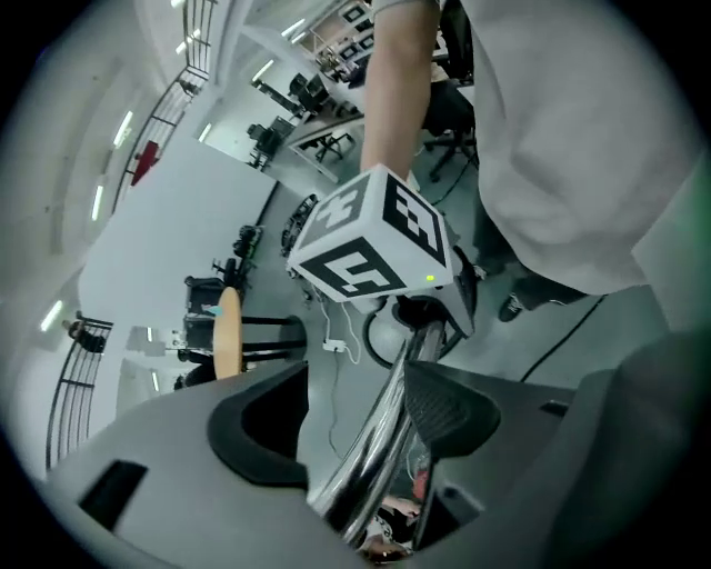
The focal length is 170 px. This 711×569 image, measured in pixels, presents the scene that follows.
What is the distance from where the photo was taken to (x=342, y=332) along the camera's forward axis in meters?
1.443

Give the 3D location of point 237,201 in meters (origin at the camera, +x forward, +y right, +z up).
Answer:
(2.849, -2.418, 1.637)

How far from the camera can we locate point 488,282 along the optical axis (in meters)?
0.857

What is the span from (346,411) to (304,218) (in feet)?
7.030

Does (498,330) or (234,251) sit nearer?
(498,330)

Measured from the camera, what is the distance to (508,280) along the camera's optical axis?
2.578ft

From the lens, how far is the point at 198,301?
2.448m

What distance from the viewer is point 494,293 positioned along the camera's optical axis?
0.825 m

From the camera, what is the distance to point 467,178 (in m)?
1.007

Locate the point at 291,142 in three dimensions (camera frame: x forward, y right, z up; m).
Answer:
(1.244, -0.588, 1.289)

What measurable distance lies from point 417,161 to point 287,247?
1737 millimetres

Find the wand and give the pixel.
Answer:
(382, 435)

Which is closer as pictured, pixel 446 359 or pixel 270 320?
pixel 446 359

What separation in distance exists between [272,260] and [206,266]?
1738 mm

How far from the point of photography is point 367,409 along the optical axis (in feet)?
3.787

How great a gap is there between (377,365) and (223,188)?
3944 mm

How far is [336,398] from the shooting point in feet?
4.432

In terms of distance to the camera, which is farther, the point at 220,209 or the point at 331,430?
the point at 220,209
